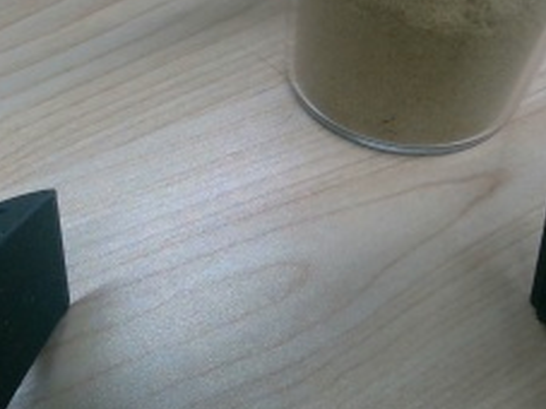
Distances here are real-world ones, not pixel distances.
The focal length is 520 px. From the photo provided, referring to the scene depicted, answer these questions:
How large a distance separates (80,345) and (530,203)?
0.415ft

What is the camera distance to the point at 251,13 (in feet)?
0.625

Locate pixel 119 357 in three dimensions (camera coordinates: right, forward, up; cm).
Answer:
(-3.7, 12.5, -3.6)

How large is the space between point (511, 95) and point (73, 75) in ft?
0.448

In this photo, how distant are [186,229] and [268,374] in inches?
1.73

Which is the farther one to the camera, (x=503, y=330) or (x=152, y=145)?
(x=152, y=145)

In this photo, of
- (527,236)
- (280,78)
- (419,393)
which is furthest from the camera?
(280,78)

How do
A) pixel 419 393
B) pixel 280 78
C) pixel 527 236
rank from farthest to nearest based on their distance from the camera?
pixel 280 78, pixel 527 236, pixel 419 393

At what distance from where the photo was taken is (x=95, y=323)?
129mm

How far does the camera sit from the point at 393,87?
138mm

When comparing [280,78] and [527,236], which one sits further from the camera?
[280,78]

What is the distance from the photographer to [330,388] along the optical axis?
0.404 ft

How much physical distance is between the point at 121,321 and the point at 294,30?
0.093m

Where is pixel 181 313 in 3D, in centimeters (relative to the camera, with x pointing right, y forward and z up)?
(-2.3, 13.1, -2.7)

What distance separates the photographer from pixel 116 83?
0.559 feet

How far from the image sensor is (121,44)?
18.0cm

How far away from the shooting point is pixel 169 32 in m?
0.184

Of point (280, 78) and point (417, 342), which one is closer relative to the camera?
point (417, 342)

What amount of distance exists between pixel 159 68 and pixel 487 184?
0.110m

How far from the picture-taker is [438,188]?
0.500 feet

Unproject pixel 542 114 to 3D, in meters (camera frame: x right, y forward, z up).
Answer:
(0.085, 0.167, 0.029)

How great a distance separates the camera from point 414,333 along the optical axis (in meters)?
0.131
